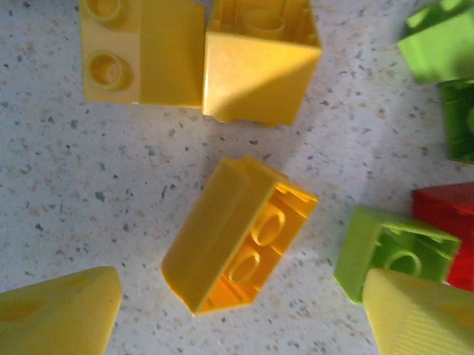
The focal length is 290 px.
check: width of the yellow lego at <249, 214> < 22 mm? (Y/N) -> N.
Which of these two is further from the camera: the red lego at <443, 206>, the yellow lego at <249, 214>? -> The red lego.
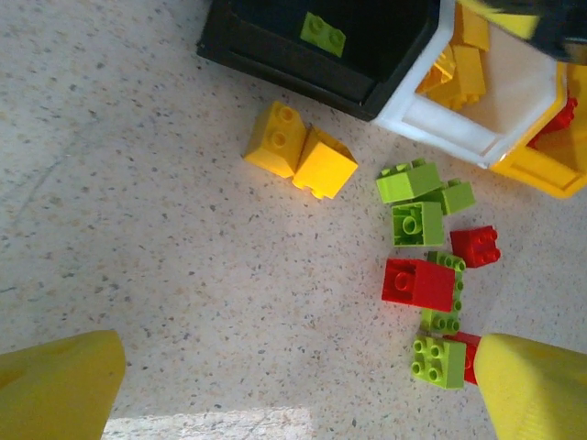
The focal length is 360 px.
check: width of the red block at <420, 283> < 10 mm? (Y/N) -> N.
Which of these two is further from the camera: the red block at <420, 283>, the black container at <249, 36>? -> The red block.
